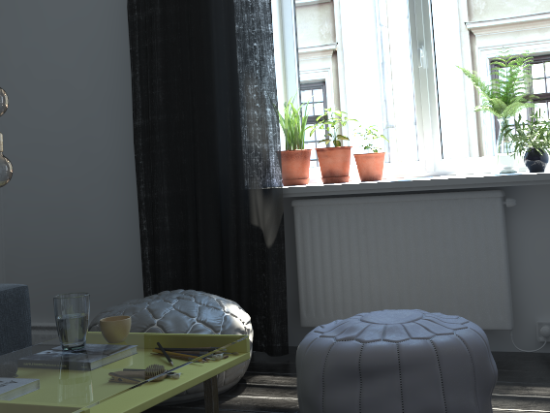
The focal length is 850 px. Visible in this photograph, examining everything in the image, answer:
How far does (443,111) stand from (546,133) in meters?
0.66

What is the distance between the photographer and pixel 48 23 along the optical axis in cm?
466

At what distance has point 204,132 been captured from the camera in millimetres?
4108

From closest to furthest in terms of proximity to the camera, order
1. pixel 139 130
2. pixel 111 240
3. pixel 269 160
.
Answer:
pixel 269 160 → pixel 139 130 → pixel 111 240

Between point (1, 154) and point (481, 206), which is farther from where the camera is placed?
point (481, 206)

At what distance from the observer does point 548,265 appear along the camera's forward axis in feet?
12.0

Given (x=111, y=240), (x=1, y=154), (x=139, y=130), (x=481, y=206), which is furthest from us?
(x=111, y=240)

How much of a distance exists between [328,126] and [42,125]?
1567mm

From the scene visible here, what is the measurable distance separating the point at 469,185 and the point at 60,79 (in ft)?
7.57

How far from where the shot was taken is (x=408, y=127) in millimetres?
4292

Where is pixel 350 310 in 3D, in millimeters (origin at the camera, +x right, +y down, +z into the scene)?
(347, 473, 4000)

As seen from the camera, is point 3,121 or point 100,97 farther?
point 3,121

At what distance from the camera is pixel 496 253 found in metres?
3.68

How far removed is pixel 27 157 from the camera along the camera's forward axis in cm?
477

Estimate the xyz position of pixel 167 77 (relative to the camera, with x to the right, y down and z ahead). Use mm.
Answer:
(-528, -631, 4161)

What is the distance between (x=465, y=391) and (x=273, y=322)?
1608mm

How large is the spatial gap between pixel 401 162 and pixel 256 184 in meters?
0.80

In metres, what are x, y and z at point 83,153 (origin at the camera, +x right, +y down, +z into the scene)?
(-1.01, -0.29, 4.60)

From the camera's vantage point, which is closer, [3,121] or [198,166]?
[198,166]

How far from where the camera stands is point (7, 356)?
32.1 ft

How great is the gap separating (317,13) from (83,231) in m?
1.69

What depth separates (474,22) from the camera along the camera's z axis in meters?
4.10

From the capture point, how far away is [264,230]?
3.96 m
